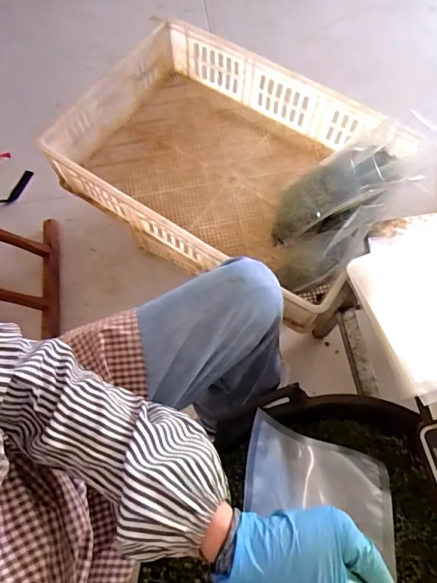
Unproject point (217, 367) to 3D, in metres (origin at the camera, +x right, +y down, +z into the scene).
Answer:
(-0.002, 0.092, 0.508)

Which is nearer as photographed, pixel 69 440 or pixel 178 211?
pixel 69 440

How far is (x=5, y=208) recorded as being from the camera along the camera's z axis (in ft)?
3.390

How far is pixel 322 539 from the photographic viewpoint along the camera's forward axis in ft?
1.039

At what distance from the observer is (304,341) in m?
0.977

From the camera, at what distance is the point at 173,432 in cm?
37.0

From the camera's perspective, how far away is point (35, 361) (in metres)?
0.351

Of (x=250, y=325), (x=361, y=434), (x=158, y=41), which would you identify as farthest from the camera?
(x=158, y=41)

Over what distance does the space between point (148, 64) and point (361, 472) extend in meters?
0.843

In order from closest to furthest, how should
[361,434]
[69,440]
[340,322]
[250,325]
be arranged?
[69,440] < [250,325] < [361,434] < [340,322]

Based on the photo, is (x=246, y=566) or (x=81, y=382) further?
(x=81, y=382)

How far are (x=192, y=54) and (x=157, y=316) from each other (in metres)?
0.664

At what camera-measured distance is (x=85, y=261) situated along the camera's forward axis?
101.4 cm

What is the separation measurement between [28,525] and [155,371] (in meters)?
0.190

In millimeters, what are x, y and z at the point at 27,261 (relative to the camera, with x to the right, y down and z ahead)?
(-433, -67, 961)

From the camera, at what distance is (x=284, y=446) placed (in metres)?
0.491

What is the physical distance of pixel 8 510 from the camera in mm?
357

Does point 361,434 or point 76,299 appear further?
point 76,299

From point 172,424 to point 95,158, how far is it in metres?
0.649

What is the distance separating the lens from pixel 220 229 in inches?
31.59

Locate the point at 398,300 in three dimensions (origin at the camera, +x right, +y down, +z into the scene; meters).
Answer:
(0.221, 0.011, 0.518)

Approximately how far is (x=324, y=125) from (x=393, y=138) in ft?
0.481

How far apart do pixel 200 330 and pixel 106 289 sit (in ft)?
1.832
